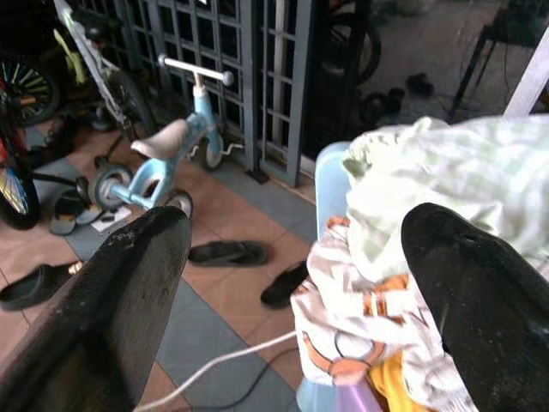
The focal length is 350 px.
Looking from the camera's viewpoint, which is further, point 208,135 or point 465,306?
point 208,135

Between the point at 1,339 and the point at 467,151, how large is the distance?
118.1 centimetres

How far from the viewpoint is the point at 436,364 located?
0.237 m

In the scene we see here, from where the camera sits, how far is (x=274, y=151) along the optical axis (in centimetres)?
136.2

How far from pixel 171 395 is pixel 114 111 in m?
1.075

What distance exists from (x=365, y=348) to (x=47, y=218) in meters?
1.320

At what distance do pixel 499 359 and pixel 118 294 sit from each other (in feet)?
0.230

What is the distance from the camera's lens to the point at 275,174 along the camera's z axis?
1370 mm

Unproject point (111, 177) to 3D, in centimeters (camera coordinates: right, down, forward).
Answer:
(-58.3, -9.0, 121.5)

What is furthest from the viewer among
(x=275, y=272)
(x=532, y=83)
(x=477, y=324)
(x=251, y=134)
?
(x=251, y=134)

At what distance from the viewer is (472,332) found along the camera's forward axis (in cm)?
7.1

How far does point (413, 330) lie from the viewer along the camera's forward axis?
25.5cm

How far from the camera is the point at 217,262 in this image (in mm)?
1095

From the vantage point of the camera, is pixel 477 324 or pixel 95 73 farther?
pixel 95 73

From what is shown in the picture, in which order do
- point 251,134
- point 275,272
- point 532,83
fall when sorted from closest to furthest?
point 532,83 < point 275,272 < point 251,134

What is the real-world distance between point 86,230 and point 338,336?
3.827ft

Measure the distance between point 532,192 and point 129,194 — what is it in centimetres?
116.8

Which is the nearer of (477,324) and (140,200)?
(477,324)

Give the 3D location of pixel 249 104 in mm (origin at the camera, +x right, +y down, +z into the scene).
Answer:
(-101, -352, 1242)

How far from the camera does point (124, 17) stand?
1.489 metres

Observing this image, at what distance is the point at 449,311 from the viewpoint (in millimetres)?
80

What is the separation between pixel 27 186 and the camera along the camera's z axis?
1.178 m

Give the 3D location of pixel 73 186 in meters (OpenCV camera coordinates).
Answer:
(-0.727, -0.057, 1.233)
